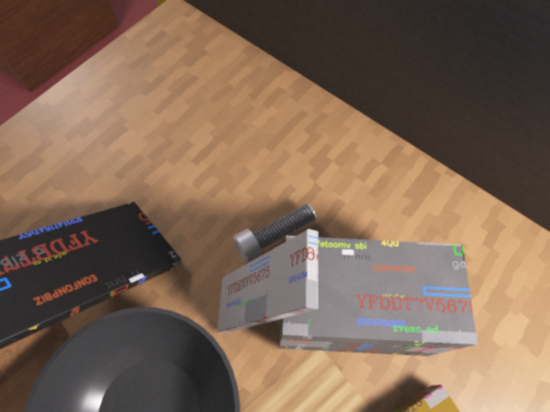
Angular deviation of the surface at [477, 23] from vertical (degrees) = 0 degrees
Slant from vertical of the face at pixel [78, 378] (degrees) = 36 degrees
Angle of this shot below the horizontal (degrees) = 66 degrees
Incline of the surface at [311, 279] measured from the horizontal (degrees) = 25 degrees
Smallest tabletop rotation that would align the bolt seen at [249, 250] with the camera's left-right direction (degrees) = 31 degrees
